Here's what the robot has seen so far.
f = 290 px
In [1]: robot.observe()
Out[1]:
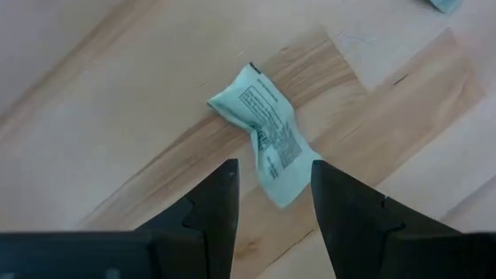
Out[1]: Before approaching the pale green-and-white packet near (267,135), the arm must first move 2 mm left and 7 mm up.
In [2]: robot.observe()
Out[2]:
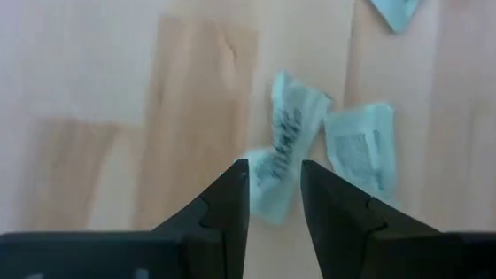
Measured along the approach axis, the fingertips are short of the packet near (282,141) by 19 mm.
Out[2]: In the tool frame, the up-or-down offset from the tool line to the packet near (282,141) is 5 mm up.
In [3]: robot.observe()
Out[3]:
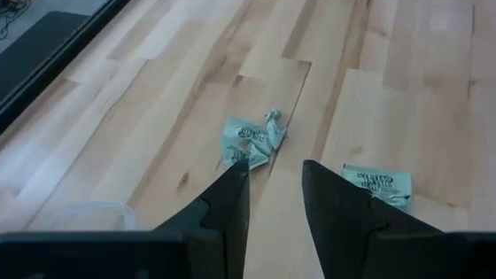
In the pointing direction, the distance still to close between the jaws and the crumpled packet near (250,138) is 185 mm.
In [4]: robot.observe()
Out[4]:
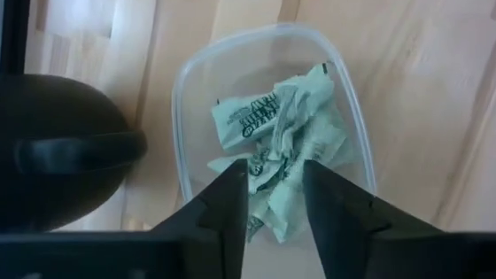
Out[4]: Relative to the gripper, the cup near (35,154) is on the left.
